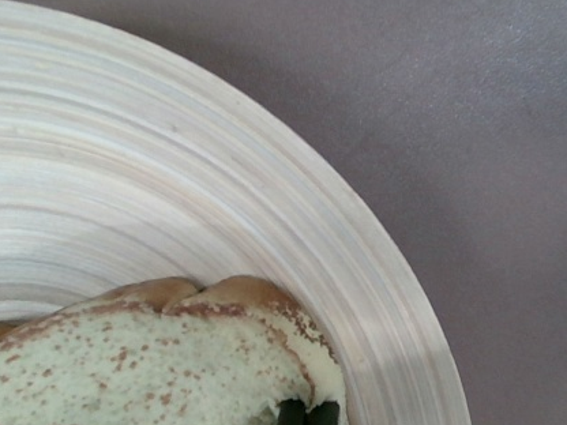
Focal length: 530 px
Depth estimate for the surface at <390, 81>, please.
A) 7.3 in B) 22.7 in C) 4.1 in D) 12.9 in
A

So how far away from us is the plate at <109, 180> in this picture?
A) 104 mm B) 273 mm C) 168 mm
C

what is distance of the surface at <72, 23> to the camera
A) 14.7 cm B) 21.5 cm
A

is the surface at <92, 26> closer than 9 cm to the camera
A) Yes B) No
B

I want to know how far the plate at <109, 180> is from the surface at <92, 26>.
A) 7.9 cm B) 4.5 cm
B

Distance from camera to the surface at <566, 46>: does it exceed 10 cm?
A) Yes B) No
A

